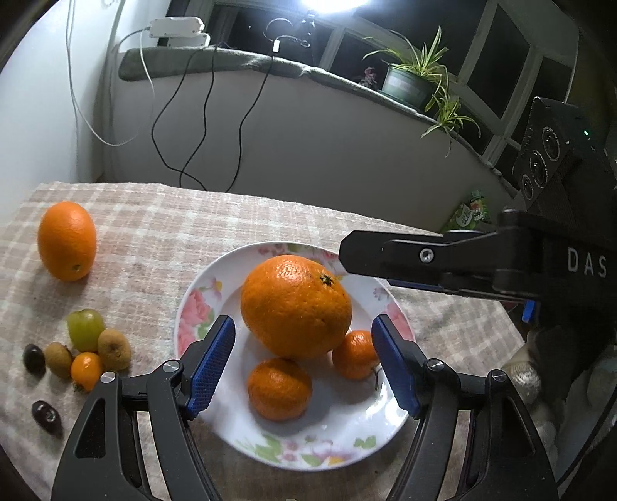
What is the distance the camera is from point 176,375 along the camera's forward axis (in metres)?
0.067

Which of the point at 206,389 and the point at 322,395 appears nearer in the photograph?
the point at 206,389

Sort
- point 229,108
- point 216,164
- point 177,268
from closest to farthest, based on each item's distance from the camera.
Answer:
1. point 177,268
2. point 229,108
3. point 216,164

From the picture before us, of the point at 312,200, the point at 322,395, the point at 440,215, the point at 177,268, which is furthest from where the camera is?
the point at 440,215

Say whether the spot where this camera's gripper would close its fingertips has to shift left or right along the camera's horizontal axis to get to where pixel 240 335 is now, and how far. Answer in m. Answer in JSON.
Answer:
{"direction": "left", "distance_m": 0.045}

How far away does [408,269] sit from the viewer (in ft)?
0.263

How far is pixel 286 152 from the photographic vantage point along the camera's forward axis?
1.746 ft

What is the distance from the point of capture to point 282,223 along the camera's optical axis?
11.05 inches

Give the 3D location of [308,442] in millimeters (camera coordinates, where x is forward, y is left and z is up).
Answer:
(105, -3, -107)

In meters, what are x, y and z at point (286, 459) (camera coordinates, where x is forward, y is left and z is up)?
(0.090, 0.009, -0.106)

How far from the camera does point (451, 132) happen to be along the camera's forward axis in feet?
1.781

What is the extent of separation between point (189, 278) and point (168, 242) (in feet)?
0.165

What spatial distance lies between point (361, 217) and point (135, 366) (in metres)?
0.342

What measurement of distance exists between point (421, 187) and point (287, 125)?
1.554ft

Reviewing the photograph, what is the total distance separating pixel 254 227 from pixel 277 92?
35.1 cm

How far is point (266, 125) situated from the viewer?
0.467m

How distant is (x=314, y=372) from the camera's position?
15.6 centimetres

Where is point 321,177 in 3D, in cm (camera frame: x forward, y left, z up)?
(60.5, -4.8, 20.9)

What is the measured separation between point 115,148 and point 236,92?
328 mm

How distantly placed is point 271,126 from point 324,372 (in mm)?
499

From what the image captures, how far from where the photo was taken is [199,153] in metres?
0.467

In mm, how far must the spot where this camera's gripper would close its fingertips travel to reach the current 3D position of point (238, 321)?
60

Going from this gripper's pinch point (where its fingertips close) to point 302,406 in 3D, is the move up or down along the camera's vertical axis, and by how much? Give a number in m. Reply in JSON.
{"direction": "down", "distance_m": 0.049}

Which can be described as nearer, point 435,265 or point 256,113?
point 435,265

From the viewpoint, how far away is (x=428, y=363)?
2.85 inches

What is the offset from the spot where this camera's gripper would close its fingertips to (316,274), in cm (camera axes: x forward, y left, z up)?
(1.0, -0.8, 2.4)

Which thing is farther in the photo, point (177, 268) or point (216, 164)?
point (216, 164)
